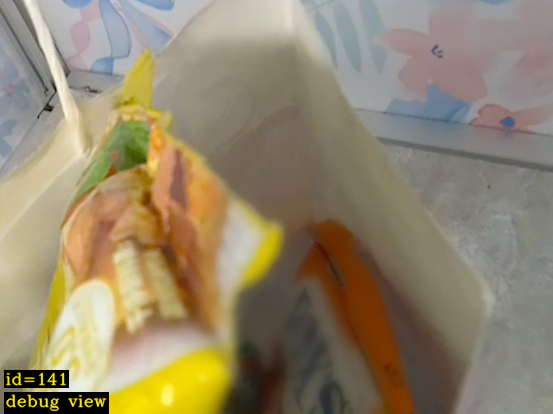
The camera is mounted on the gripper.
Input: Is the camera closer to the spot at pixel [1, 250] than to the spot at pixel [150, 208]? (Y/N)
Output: N.
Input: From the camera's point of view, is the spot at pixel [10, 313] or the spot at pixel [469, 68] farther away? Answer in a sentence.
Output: Of the spot at pixel [469, 68] and the spot at pixel [10, 313], the more remote from the camera is the spot at pixel [469, 68].
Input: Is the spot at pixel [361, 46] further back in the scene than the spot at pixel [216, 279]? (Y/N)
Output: Y.
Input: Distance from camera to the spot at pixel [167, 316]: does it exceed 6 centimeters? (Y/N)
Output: Y.
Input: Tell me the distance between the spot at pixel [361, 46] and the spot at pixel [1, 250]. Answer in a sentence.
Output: From the spot at pixel [361, 46] to the spot at pixel [1, 250] it is 37.1 centimeters.
